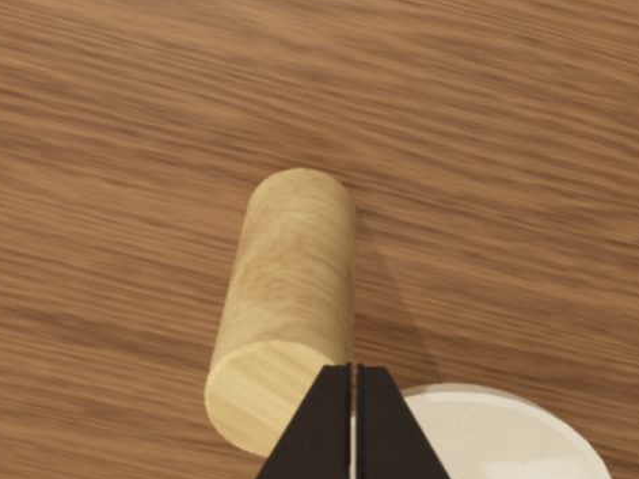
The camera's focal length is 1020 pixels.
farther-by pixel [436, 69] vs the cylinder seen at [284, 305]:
5 centimeters
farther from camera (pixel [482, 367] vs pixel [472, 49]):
pixel [482, 367]
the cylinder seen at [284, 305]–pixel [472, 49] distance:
9 centimeters
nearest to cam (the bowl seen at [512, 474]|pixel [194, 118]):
pixel [194, 118]
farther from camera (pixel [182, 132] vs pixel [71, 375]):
pixel [71, 375]
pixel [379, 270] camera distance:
30 centimeters
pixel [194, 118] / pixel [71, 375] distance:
10 centimeters
